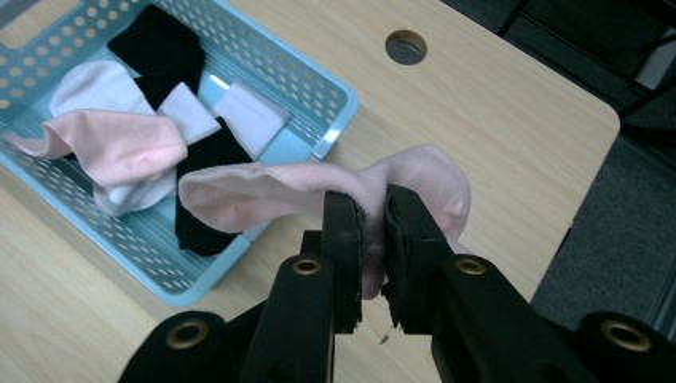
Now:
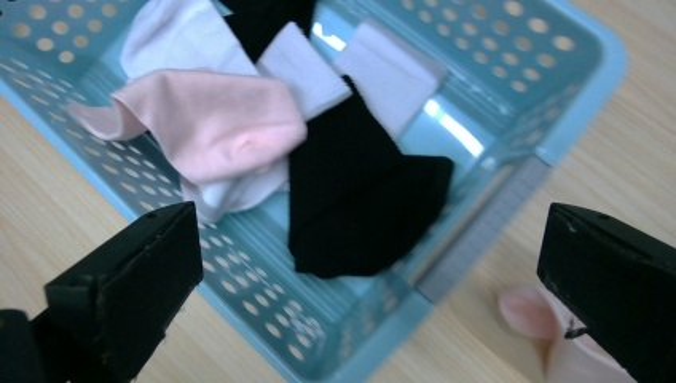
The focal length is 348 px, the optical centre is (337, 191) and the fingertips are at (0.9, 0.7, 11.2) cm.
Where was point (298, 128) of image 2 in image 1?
[181, 149]
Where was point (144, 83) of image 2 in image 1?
[67, 117]
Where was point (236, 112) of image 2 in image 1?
[136, 138]
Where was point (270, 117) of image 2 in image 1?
[161, 142]
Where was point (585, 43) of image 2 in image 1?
[341, 93]
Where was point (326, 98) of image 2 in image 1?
[202, 130]
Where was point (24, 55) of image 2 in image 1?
out of view
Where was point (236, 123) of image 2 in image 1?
[136, 145]
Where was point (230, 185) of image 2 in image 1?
[131, 189]
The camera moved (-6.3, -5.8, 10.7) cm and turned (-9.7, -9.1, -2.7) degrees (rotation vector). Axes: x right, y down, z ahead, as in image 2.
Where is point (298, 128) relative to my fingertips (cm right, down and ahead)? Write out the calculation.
In image 1: (181, 149)
Lens distortion: small
Corrected for the turn = (181, 149) rotated by (9.7, 9.1, 2.7) degrees = (243, 85)
Parallax in x = 243 - 298 = -55 px
Pixels from centre = 243 - 337 = -94 px
Depth = (focal length · move right - pixels from centre · move ahead) / parallax = (348 · (-6.3) - (-94) · 10.7) / (-55) = (-2192.4 - (-1005.8)) / (-55) = -1186.6 / (-55) = 21.6 cm
Right of the camera = (x - centre x) · depth / focal length = (298 - 337) · 21.6 / 348 = -2.4 cm
Down from the camera = (y - centre y) · depth / focal length = (128 - 191) · 21.6 / 348 = -3.9 cm
Offset = (right, down, depth) - fingertips = (-2.4, -3.9, 21.6) - (0.9, 0.7, 11.2) = (-3.3, -4.6, 10.4) cm
Would the fingertips close on that exact spot? no
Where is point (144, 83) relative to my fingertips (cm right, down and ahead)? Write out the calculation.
In image 1: (67, 117)
Lens distortion: small
Corrected for the turn = (67, 117) rotated by (9.7, 9.1, 2.7) degrees = (140, 53)
Parallax in y = 53 - 83 = -30 px
Pixels from centre = 53 - 191 = -138 px
Depth = (focal length · move down - pixels from centre · move ahead) / parallax = (348 · (-5.8) - (-138) · 10.7) / (-30) = (-2018.4 - (-1476.6)) / (-30) = -541.8 / (-30) = 18.1 cm
Right of the camera = (x - centre x) · depth / focal length = (144 - 337) · 18.1 / 348 = -10.0 cm
Down from the camera = (y - centre y) · depth / focal length = (83 - 191) · 18.1 / 348 = -5.6 cm
Offset = (right, down, depth) - fingertips = (-10.0, -5.6, 18.1) - (0.9, 0.7, 11.2) = (-10.9, -6.3, 6.9) cm
Would the fingertips close on that exact spot? no
